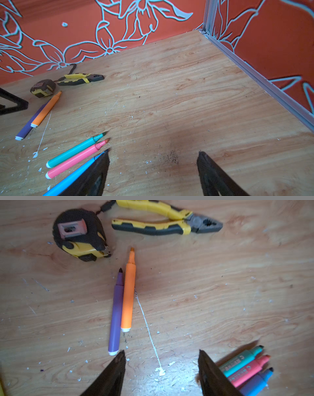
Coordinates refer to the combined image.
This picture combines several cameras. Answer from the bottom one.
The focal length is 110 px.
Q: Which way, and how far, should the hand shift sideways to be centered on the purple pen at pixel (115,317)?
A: I'd say 6 centimeters left.
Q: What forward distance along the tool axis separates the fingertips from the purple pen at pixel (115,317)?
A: Estimated 7 centimeters.
